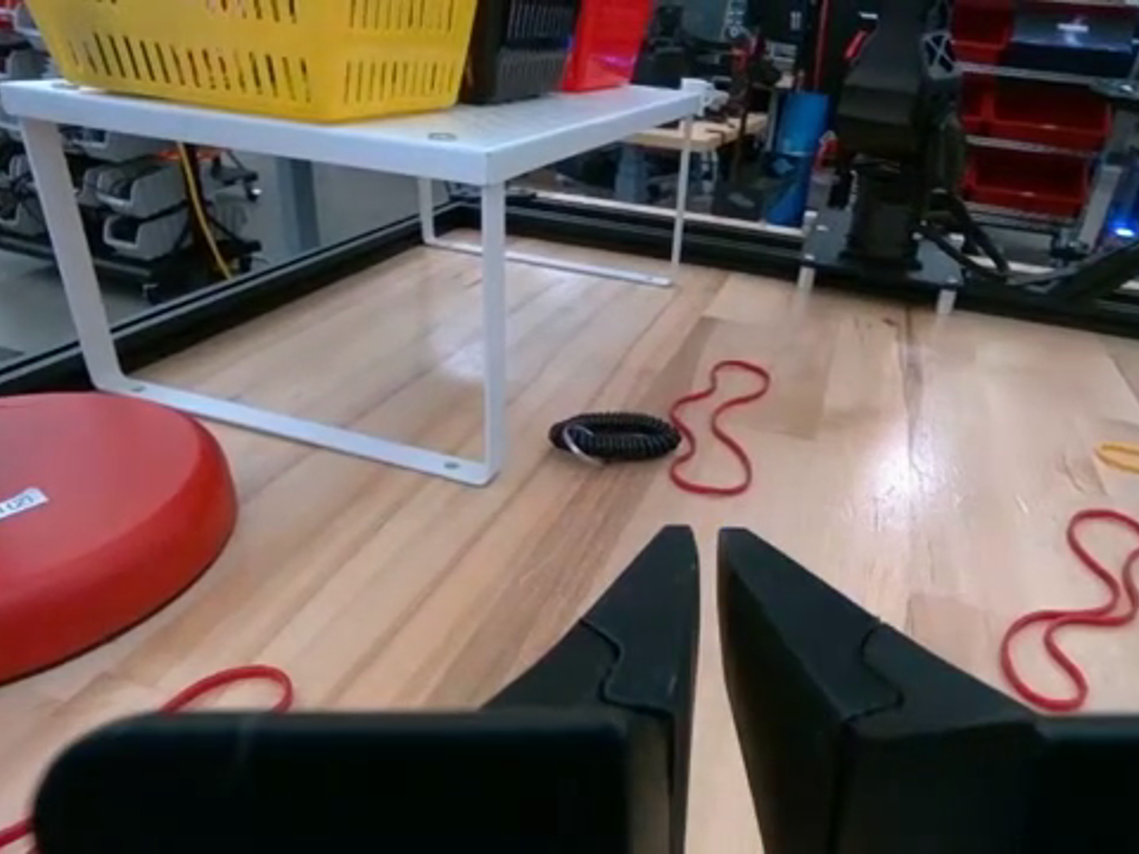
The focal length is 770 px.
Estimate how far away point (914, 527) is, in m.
0.324
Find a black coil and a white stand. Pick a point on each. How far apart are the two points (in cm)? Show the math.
Black coil: at (620, 437), depth: about 35.4 cm
White stand: at (473, 143), depth: about 26.7 cm
Gap across the image: about 11.4 cm
Depth gap = 35.4 - 26.7 = 8.7 cm
Distance = sqrt(gap across the image^2 + depth gap^2) = sqrt(11.4^2 + 8.7^2) = 14.3 cm
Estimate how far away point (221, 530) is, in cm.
27.5
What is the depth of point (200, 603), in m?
0.250
